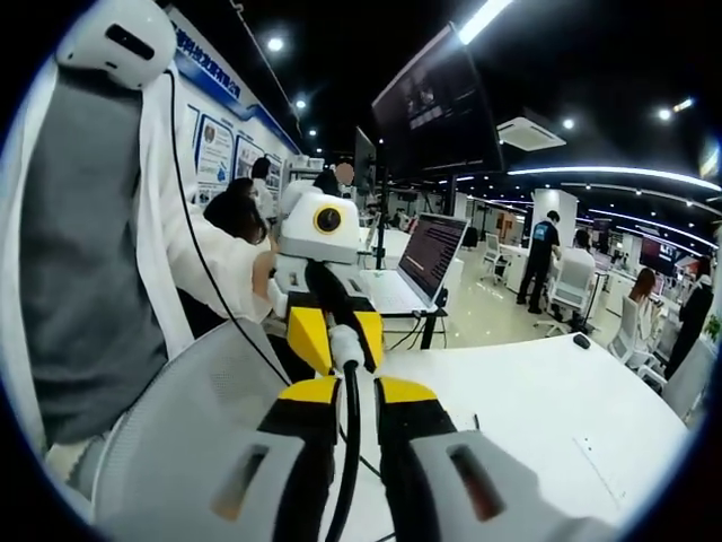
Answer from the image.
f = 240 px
Question: Where along the depth axis is the spot at pixel column 281, row 167, counting from the camera?
(1) 651 centimeters
(2) 346 centimeters
Answer: 2

Question: Which one's further back, the spot at pixel column 363, row 141 or the spot at pixel column 175, row 311?
(1) the spot at pixel column 175, row 311
(2) the spot at pixel column 363, row 141
Answer: 2

Question: What's the camera's distance to the spot at pixel column 296, row 78?
(1) 218 centimeters
(2) 121 centimeters
(3) 394 centimeters
(4) 67 centimeters
Answer: 1

Question: Estimate the distance from the camera to the spot at pixel column 334, row 353.
(1) 28 centimeters
(2) 14 centimeters
Answer: 2

Question: Is it the spot at pixel column 483, row 369 or the spot at pixel column 249, row 326 that's closer to the camera?
(1) the spot at pixel column 483, row 369
(2) the spot at pixel column 249, row 326
Answer: 2

Question: dist the spot at pixel column 175, row 311 to the spot at pixel column 281, row 167?
(1) 132 centimeters
(2) 383 centimeters
(3) 189 centimeters
(4) 269 centimeters
Answer: 2

